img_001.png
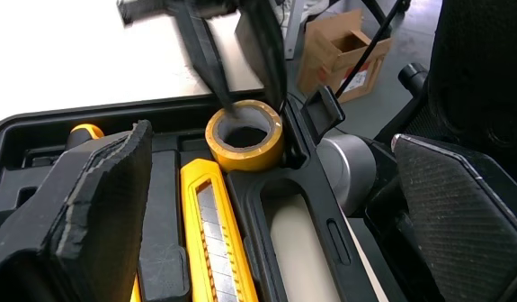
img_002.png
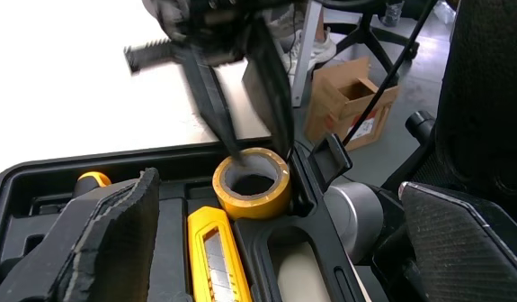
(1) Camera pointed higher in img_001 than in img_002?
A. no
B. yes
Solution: A
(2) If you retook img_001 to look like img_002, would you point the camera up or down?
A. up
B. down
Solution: A
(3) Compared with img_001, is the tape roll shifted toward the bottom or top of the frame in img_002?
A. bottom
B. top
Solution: A
